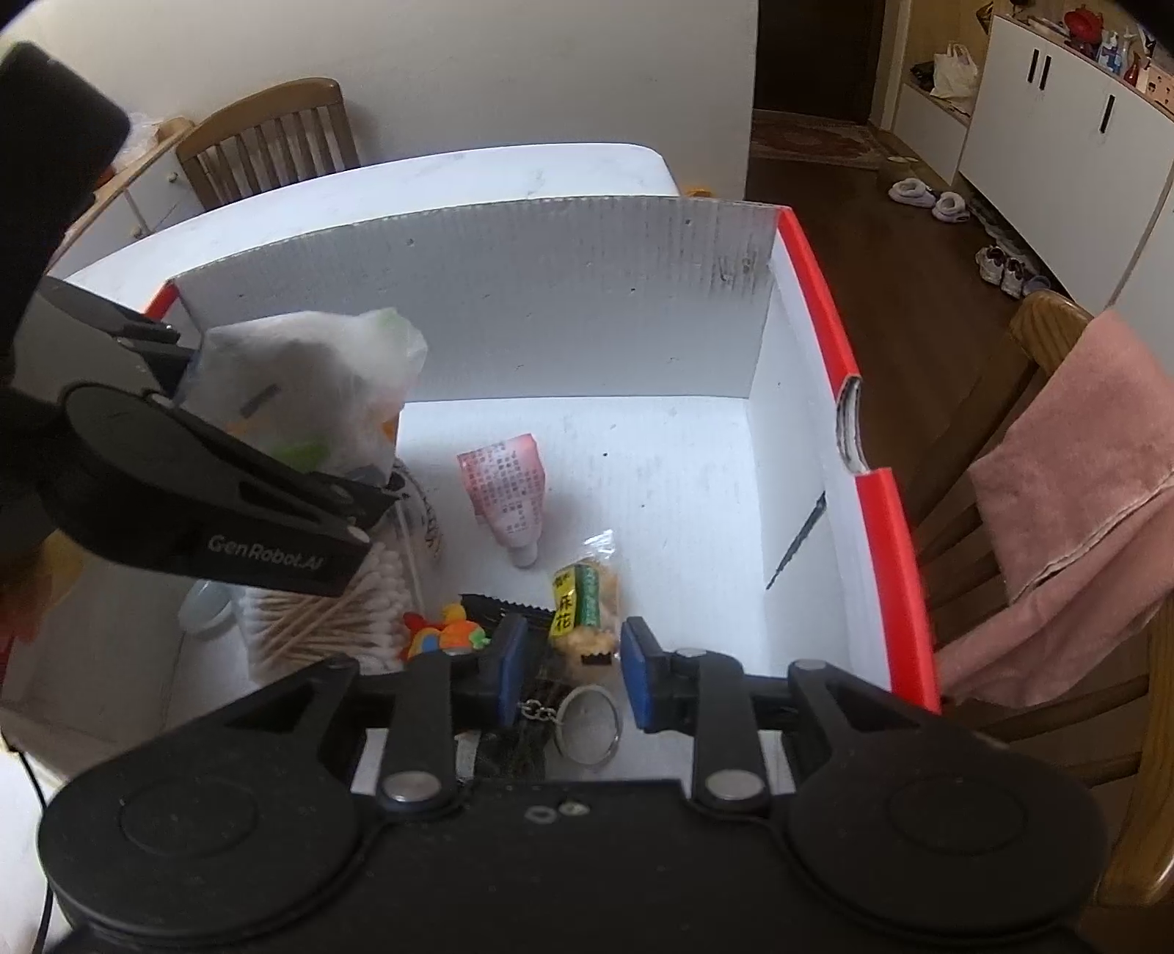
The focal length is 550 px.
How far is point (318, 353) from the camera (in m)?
0.147
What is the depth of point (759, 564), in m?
0.214
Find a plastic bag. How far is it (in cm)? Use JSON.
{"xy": [315, 383], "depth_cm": 15.1}
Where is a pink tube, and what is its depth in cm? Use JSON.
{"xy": [505, 501], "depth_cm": 19.7}
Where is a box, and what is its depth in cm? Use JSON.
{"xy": [830, 310], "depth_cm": 13.8}
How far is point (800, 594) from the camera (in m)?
0.159
